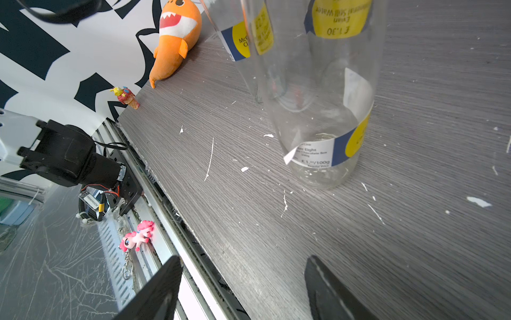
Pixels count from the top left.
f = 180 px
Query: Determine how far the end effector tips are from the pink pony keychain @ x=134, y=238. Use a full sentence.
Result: The gap from the gripper tips to the pink pony keychain @ x=134, y=238 is around 27.0 cm.
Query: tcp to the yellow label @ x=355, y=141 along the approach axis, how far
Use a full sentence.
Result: Counting only the direction the gripper points, the yellow label @ x=355, y=141 is ahead of the jaw tips by 6.1 cm.
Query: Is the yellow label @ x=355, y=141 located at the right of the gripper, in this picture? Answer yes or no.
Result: Yes.
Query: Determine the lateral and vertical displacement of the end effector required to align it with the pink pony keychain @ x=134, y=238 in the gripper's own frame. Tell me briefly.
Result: You'd move 18.1 cm left and 14.2 cm down.
